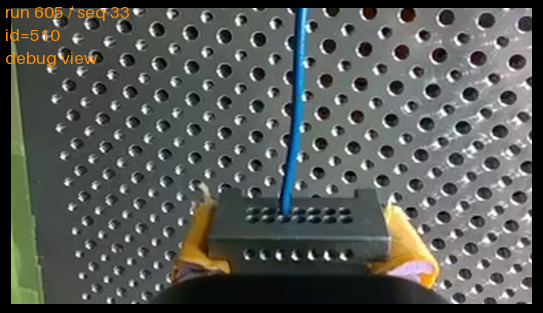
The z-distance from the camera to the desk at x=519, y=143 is 280 mm.
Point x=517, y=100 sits 270 mm from the camera.
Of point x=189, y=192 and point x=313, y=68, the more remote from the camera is point x=189, y=192.
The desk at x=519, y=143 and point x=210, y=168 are 187 mm apart.
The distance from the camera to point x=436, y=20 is 261 mm.
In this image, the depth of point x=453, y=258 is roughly 325 mm.
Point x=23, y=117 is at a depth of 337 mm.
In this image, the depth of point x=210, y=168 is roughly 326 mm.
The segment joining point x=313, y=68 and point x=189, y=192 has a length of 120 mm.
